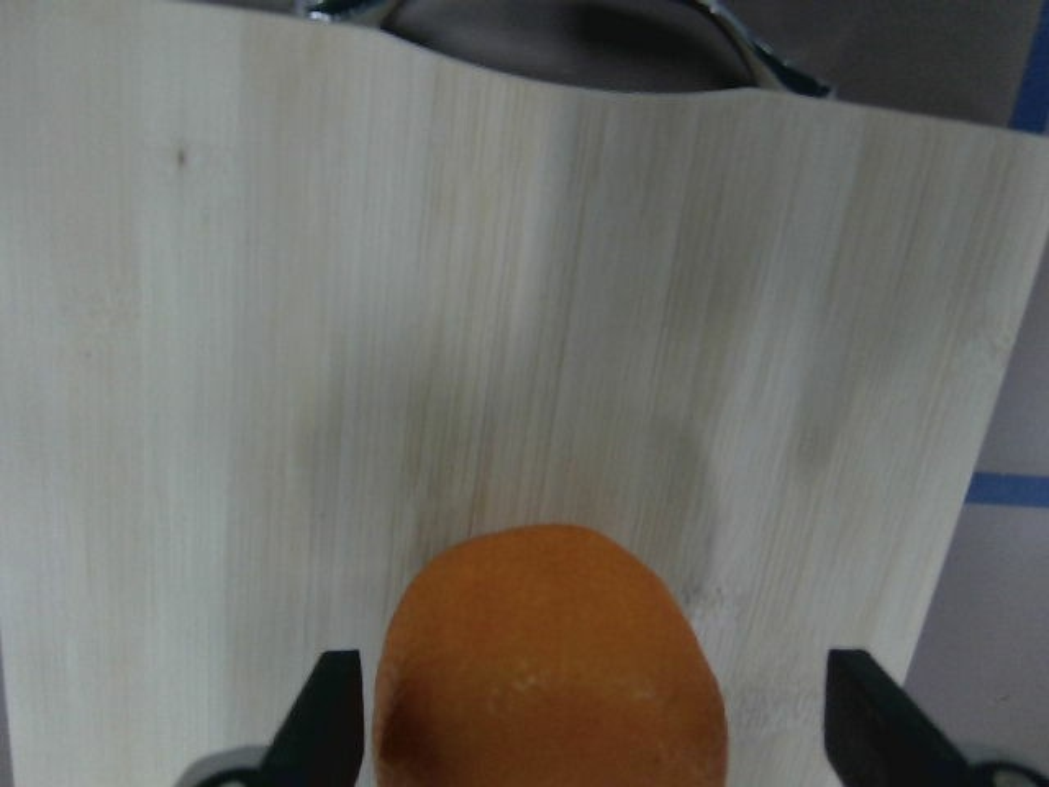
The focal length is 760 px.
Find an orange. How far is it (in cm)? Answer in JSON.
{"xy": [544, 664], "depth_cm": 13.5}
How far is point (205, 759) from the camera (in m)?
0.20
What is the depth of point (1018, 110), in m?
0.18
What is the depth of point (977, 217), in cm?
17.8
